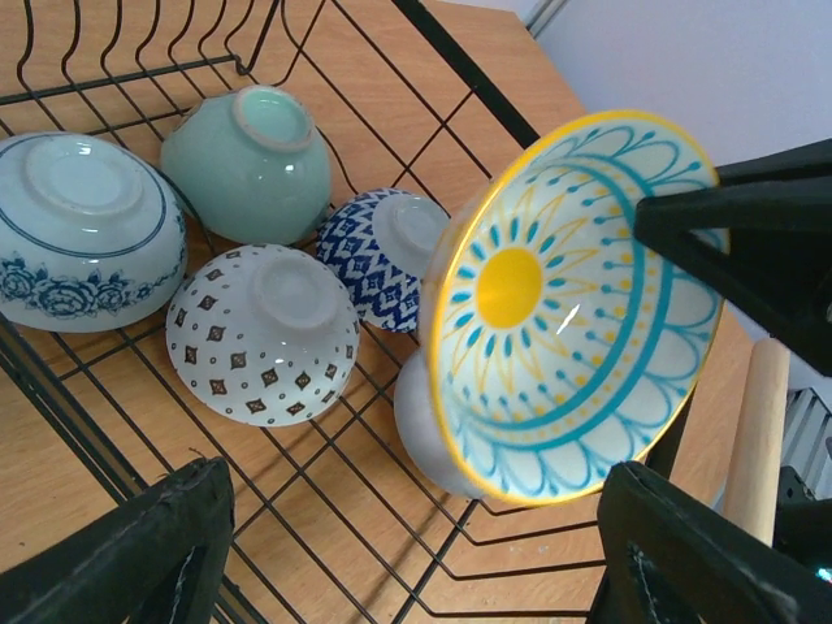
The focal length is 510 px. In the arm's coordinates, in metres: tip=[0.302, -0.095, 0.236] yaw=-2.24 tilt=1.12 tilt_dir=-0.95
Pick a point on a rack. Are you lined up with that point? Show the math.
Rack: pixel (345, 533)
Spot straight below the gripper: (195, 584)
Offset right in the image ≈ 0.081 m
Offset up in the image ≈ 0.033 m
Image right, in the arm's axes = (cos(yaw), sin(yaw)) = (cos(-2.24), sin(-2.24)) = (-0.620, -0.784)
Image up, in the arm's axes = (-sin(yaw), cos(yaw)) = (0.784, -0.620)
Move = offset right × image right + offset up × image up = 0.081 × (-0.620, -0.784) + 0.033 × (0.784, -0.620) = (-0.024, -0.084) m
New position = tip + move = (0.302, -0.095) + (-0.024, -0.084) = (0.278, -0.179) m
Distance to move = √((-0.024)² + (-0.084)²) = 0.087 m
Lined up (within 0.02 m)? 0.087 ≥ 0.02, so no
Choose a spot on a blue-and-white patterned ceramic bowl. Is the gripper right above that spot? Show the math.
Blue-and-white patterned ceramic bowl: pixel (567, 337)
Spot straight below the gripper: (195, 584)
Offset right in the image ≈ 0.089 m
Offset up in the image ≈ 0.079 m
Image right, in the arm's axes = (cos(yaw), sin(yaw)) = (cos(-2.24), sin(-2.24)) = (-0.620, -0.784)
Image up, in the arm's axes = (-sin(yaw), cos(yaw)) = (0.784, -0.620)
Move = offset right × image right + offset up × image up = 0.089 × (-0.620, -0.784) + 0.079 × (0.784, -0.620) = (0.007, -0.119) m
New position = tip + move = (0.302, -0.095) + (0.007, -0.119) = (0.309, -0.214) m
Distance to move = √(0.007² + (-0.119)²) = 0.119 m
Lined up (within 0.02 m)? 0.119 ≥ 0.02, so no
